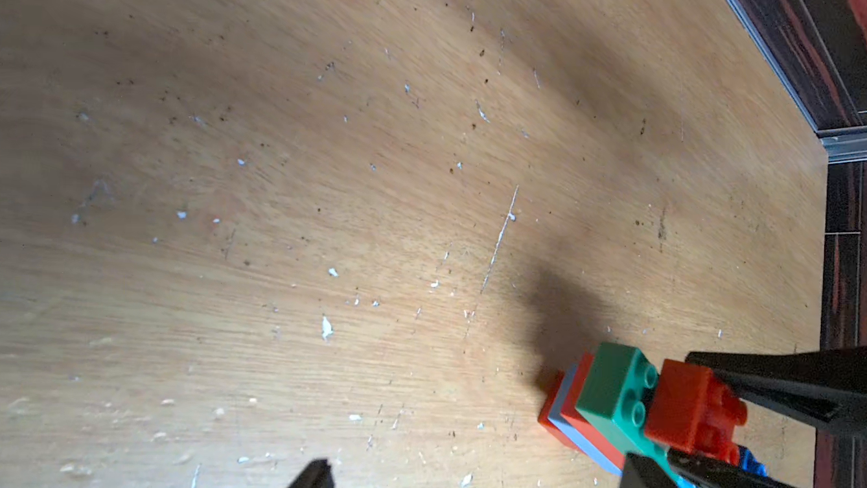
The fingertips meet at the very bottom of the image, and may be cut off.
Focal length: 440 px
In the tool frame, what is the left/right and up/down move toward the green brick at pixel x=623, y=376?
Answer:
right: 6.8 cm and down: 5.3 cm
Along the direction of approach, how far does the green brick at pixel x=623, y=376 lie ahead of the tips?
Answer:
roughly 8.3 cm
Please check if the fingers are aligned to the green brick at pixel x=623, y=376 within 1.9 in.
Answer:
no
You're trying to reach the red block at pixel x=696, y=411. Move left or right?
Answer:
right
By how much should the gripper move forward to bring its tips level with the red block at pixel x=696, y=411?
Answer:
roughly 6.5 cm
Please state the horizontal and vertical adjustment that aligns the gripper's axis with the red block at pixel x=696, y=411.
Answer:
right: 9.2 cm and down: 5.4 cm
